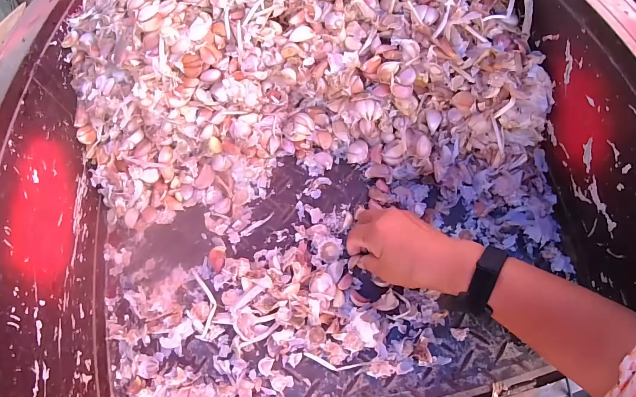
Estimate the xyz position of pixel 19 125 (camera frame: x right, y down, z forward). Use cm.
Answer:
(-33.6, -10.8, 31.1)

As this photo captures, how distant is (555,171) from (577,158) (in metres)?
0.060

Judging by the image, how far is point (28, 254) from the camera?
11.42 inches

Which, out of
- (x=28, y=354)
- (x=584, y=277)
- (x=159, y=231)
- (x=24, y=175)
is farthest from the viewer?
(x=159, y=231)

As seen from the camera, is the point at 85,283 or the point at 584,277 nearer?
the point at 584,277

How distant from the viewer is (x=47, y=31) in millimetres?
372

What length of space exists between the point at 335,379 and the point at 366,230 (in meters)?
0.158

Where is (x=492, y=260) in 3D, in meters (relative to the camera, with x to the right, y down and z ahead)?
(0.151, 0.047, 0.287)

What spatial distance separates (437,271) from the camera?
309mm

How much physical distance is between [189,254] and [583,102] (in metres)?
0.493

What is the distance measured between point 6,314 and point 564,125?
0.619 metres

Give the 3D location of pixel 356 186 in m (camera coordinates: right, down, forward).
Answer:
(0.047, -0.016, 0.453)

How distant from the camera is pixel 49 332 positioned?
0.947 ft

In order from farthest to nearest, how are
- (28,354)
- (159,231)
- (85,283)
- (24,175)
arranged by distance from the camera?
(159,231) > (85,283) > (24,175) > (28,354)

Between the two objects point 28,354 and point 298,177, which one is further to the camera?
point 298,177

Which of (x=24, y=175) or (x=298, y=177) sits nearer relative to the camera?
(x=24, y=175)

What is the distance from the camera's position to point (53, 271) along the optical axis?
323mm

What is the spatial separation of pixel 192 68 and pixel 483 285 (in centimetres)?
41.2

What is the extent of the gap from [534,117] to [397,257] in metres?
0.238

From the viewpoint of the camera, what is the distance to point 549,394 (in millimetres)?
312

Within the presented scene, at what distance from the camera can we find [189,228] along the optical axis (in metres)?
0.452

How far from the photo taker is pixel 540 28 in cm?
34.0

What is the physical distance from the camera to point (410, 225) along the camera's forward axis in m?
0.337
